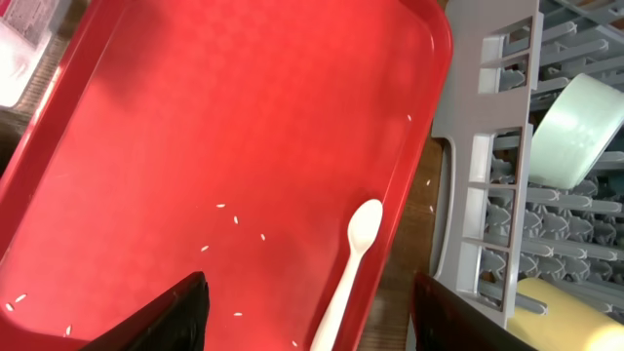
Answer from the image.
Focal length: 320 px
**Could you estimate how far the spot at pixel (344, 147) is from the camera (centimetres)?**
Close to 30.6 centimetres.

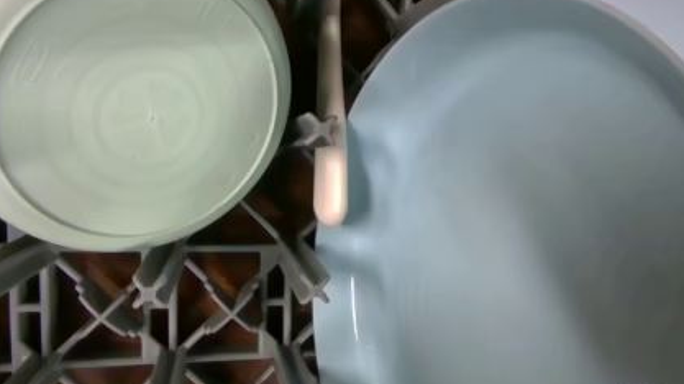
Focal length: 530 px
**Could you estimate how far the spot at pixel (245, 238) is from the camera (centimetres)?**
Close to 25.2 centimetres.

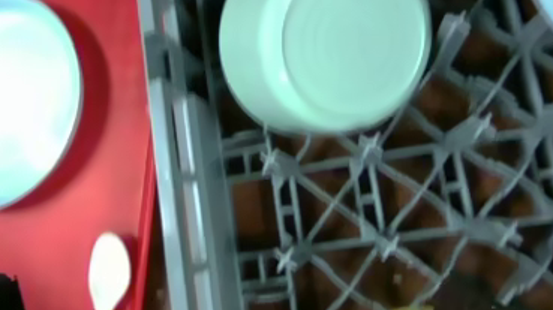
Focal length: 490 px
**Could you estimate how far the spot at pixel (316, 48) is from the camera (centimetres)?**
Close to 24.4 centimetres.

